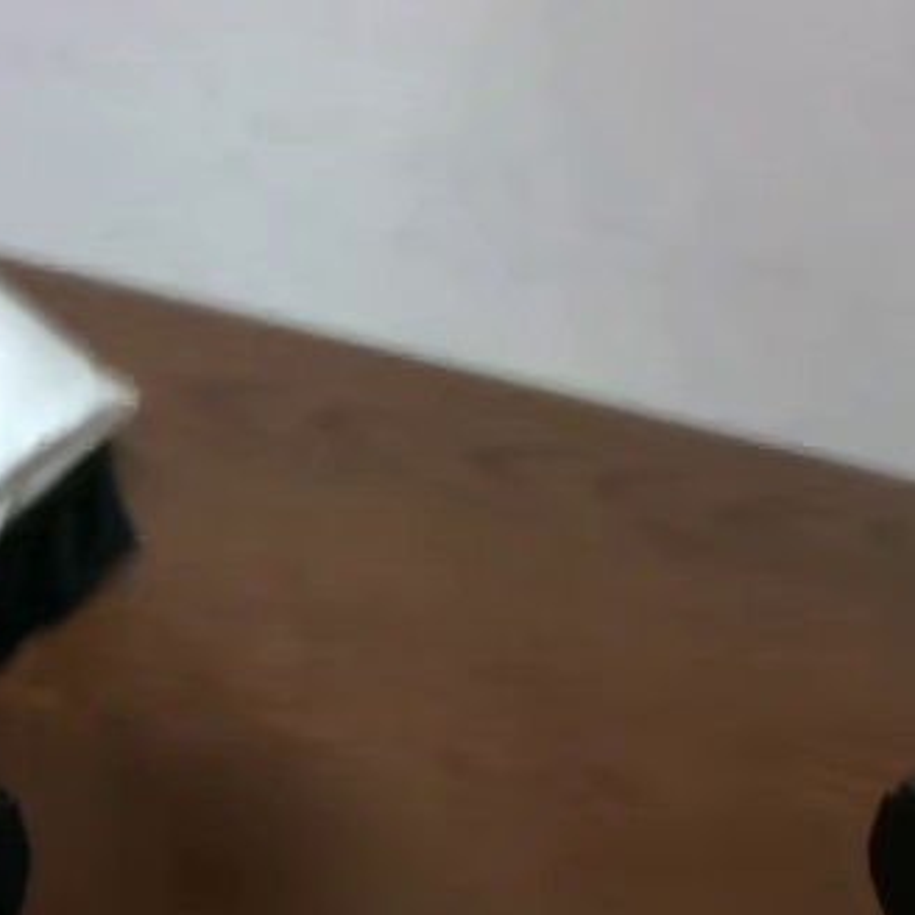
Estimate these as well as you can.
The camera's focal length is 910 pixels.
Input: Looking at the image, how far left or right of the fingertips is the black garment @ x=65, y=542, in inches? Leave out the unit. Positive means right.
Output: -6.8
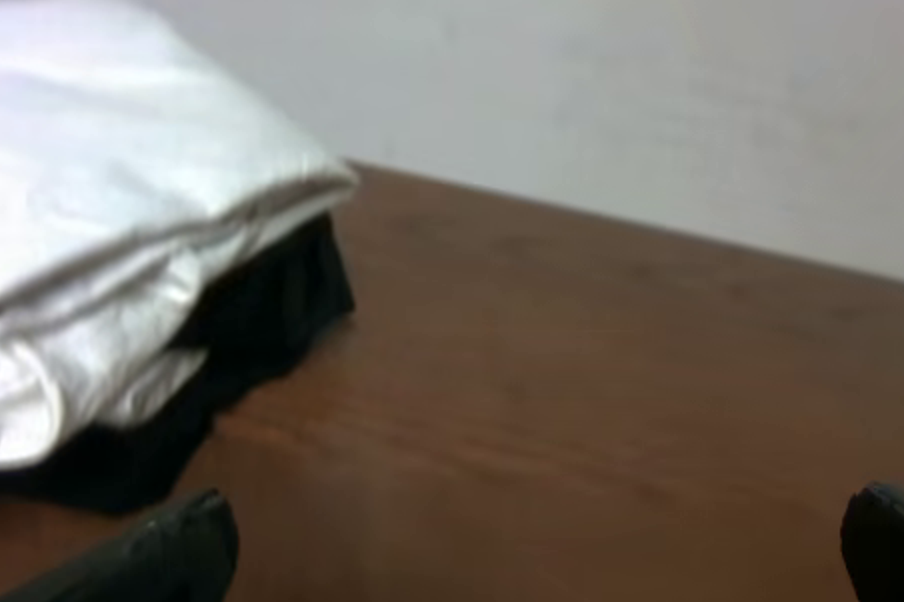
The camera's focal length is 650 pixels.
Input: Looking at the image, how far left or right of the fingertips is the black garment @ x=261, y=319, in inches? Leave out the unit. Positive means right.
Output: -5.3
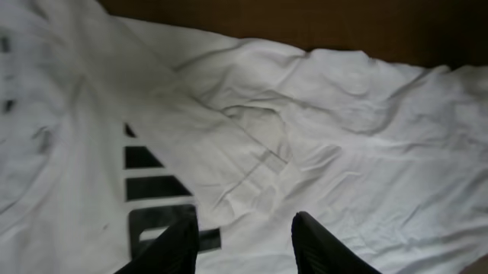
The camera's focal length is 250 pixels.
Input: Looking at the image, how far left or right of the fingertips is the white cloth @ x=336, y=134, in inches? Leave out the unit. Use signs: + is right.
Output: +4.4
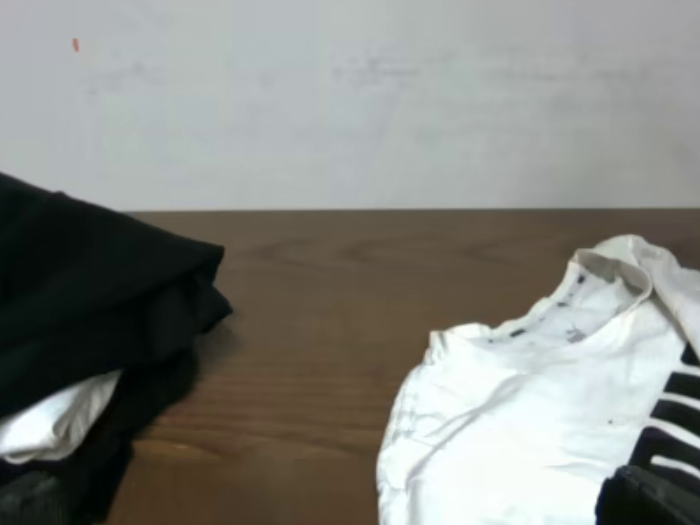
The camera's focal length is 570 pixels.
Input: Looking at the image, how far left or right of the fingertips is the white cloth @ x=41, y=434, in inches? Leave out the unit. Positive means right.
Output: -5.0
